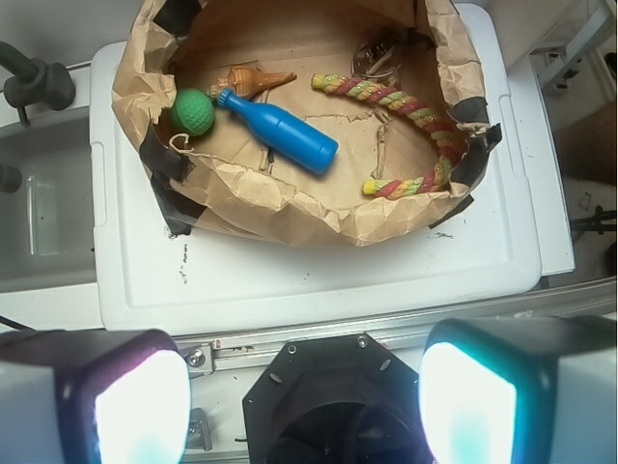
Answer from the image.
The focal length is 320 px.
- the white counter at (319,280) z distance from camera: 29.0 cm.
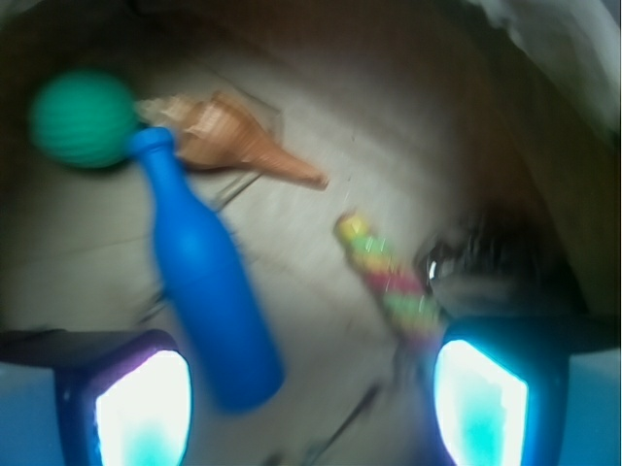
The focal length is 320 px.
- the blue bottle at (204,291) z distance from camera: 11.7 cm.
